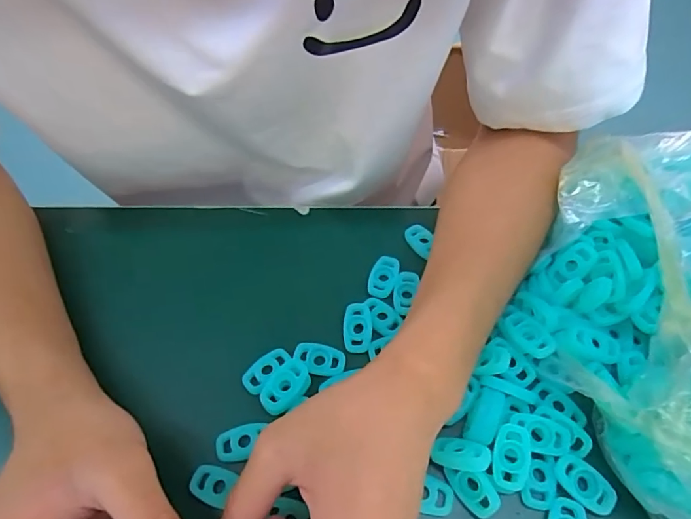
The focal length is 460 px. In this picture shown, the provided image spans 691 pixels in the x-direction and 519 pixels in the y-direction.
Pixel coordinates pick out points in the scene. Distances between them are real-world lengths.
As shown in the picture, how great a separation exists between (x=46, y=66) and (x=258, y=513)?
0.270m

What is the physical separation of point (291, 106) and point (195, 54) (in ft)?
0.203

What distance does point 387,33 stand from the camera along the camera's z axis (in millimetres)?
251

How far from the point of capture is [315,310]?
0.381 meters

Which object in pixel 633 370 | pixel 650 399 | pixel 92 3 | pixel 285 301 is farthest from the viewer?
pixel 285 301

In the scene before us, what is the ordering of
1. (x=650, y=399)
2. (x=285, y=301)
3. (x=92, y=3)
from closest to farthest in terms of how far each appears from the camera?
(x=650, y=399) < (x=92, y=3) < (x=285, y=301)

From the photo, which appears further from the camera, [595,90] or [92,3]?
[595,90]

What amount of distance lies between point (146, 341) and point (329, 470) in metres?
0.217

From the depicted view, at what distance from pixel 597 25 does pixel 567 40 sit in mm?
16

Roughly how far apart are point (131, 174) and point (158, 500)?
0.840 feet

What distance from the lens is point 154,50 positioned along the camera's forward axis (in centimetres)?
24.8

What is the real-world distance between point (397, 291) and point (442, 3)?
17.1 centimetres

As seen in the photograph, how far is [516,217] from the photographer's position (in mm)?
283

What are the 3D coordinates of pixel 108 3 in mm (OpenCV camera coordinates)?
(-118, -127, 229)

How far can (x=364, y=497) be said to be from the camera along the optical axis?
18.3 centimetres

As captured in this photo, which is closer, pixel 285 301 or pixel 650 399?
pixel 650 399

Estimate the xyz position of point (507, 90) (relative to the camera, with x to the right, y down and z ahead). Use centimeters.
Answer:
(9.8, -10.2, 27.9)

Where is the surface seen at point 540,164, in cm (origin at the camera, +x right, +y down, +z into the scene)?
(12.5, -6.1, 29.7)

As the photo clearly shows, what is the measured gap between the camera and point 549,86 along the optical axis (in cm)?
26.7

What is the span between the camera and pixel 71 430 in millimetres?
207

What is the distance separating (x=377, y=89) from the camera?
0.279 m

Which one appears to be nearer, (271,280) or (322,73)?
(322,73)

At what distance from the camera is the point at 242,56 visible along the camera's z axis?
0.827 ft
